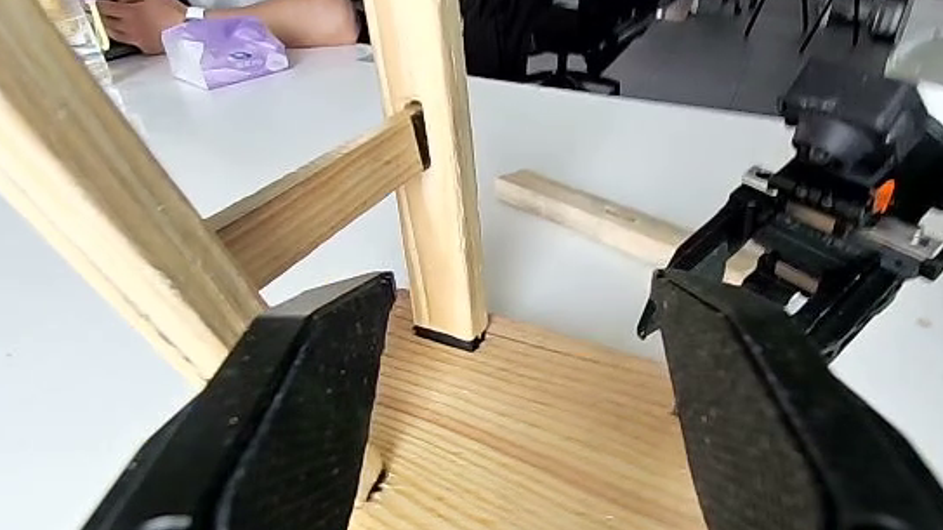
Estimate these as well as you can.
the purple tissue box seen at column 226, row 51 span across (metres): 0.080
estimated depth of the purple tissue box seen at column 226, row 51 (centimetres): 67.3
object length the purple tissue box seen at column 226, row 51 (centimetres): 13.4
